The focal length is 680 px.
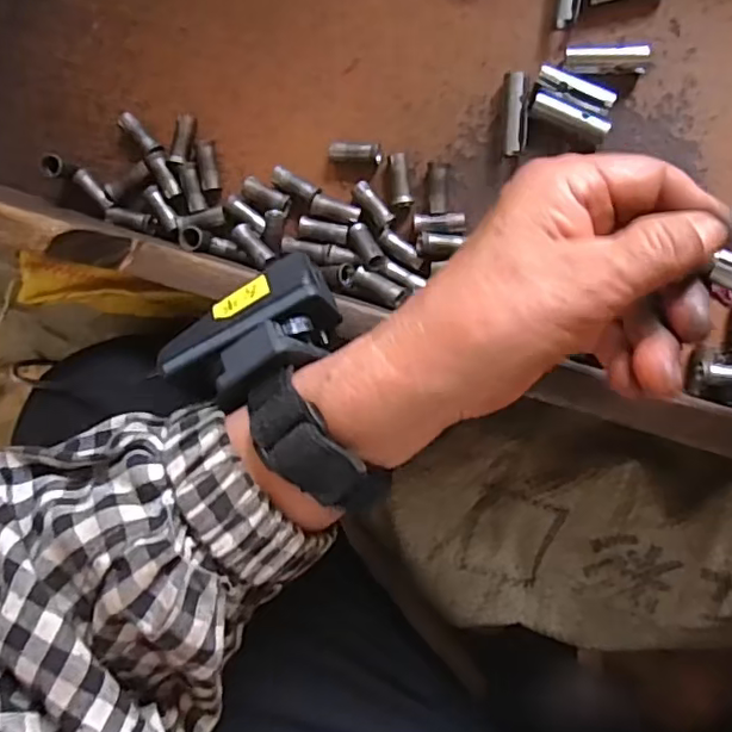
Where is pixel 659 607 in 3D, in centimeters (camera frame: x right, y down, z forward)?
(14.1, 11.4, 33.3)

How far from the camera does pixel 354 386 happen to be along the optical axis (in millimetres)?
229

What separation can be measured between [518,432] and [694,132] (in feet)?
0.546

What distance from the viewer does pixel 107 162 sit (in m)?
0.353

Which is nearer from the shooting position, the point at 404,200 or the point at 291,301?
the point at 291,301

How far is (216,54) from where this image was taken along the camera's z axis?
33.3cm

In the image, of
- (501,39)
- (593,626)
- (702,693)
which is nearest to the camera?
(501,39)

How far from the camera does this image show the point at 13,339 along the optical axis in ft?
1.380

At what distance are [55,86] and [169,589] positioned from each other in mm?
269

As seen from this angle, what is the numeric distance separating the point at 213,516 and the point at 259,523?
16mm

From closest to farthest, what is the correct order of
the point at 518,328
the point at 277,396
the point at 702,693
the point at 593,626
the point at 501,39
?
the point at 518,328 < the point at 277,396 < the point at 501,39 < the point at 593,626 < the point at 702,693

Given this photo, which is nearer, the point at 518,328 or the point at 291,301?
the point at 518,328

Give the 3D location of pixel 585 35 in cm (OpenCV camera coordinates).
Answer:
(10.5, -15.7, 30.7)

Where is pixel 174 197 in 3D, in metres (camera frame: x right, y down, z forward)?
(-0.098, -0.087, 0.339)

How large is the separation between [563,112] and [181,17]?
197mm

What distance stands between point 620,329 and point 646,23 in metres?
0.163

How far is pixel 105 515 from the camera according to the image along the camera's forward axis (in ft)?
0.792

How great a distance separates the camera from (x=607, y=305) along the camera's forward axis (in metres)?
0.209

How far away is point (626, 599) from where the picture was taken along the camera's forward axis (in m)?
0.335

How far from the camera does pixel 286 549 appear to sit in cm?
25.3

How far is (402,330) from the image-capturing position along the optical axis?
0.742ft

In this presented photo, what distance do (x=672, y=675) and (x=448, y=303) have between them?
2.174 ft

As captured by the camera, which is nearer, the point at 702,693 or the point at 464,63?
the point at 464,63
